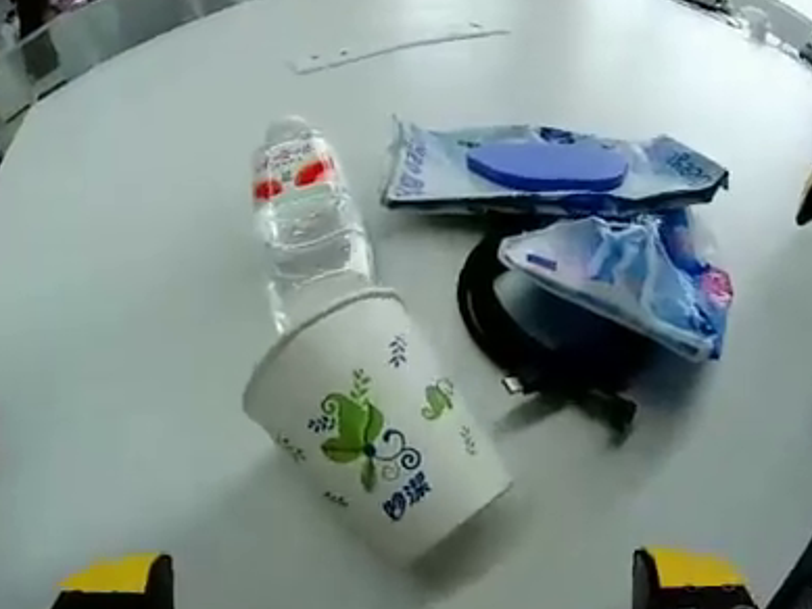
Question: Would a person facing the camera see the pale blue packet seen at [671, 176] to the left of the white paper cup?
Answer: yes

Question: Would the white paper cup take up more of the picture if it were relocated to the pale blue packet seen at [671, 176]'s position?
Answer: no

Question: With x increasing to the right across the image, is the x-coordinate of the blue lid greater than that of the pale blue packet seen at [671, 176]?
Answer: no

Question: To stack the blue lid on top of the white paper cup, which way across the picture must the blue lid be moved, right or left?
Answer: left

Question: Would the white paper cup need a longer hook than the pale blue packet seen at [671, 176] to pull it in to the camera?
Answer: no

